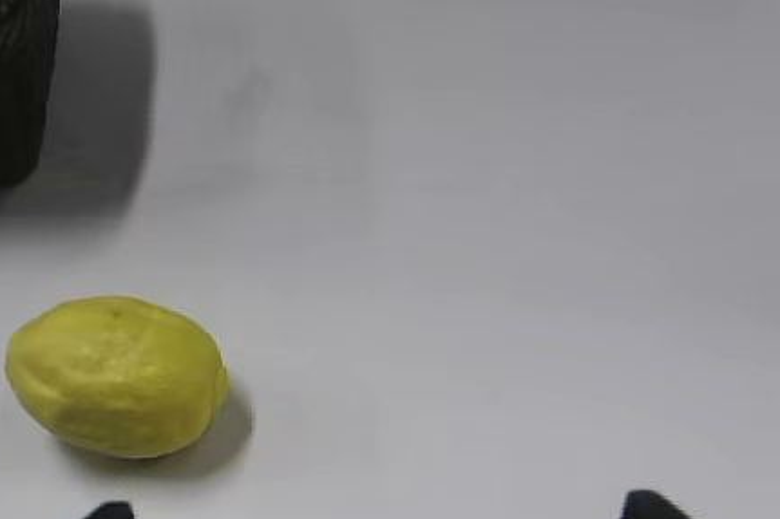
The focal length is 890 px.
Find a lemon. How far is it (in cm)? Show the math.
Location: (116, 377)
Opposite edges: (11, 341), (219, 410)
Apparent size = √((219 - 11)² + (410 - 341)²) = 219 px
True size ≈ 8.4 cm
Distance = focal length · true size / apparent size = 890 · 8.4 / 219 = 34.1 cm
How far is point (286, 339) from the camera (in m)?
0.423
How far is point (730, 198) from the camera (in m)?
0.480
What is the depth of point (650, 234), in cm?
46.3
